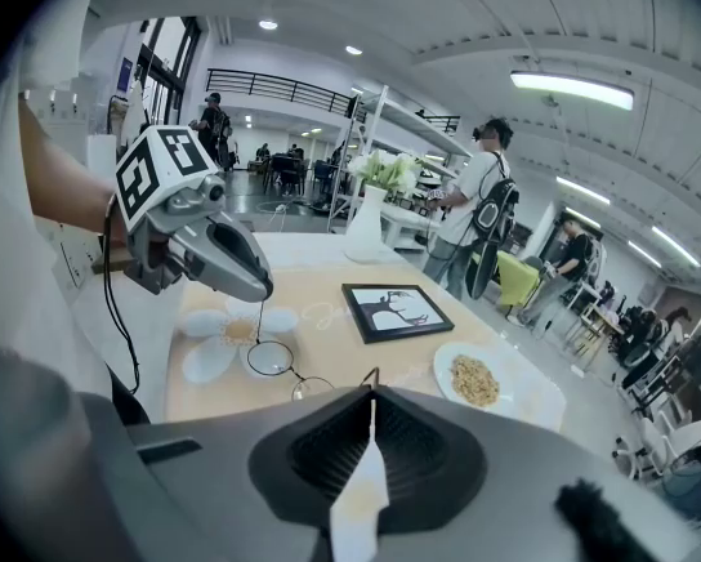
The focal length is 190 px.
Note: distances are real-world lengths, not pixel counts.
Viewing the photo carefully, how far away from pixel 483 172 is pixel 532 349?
208.5 centimetres

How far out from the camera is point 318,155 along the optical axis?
4763 mm

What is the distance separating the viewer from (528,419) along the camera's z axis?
190 mm

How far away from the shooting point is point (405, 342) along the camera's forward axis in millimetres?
319

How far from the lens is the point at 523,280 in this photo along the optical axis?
6.420 feet

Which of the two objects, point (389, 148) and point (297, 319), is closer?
point (297, 319)

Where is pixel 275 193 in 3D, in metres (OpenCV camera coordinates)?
(-1.510, -1.708, 3.612)

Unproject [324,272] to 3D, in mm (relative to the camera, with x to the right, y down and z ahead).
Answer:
(-64, -20, 469)

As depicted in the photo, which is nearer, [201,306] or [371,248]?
[201,306]

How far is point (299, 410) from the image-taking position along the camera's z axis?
74 millimetres

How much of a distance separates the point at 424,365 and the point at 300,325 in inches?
8.31

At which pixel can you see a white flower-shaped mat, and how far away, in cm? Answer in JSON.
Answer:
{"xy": [226, 334], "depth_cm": 26.0}

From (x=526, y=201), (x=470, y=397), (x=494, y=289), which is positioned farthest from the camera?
(x=526, y=201)

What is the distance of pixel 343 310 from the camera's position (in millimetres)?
363

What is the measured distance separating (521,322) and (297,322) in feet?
10.067

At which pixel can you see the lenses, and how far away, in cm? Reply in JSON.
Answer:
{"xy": [271, 358], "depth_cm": 24.5}

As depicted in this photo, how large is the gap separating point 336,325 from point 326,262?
9.15 inches

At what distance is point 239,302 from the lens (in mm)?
322

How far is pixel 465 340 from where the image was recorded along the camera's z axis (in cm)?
34.5
